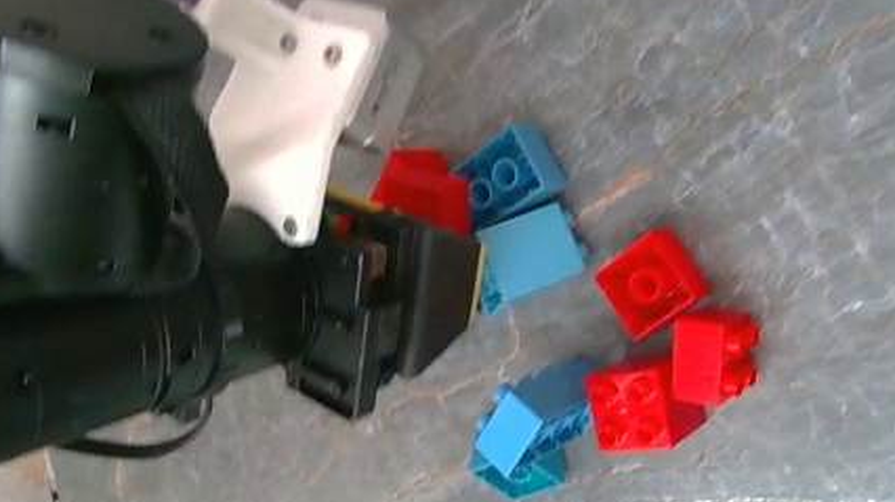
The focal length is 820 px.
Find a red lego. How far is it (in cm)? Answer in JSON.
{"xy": [652, 282], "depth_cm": 32.6}
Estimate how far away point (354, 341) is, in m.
0.267
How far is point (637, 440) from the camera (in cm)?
31.5
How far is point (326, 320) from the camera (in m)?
0.271
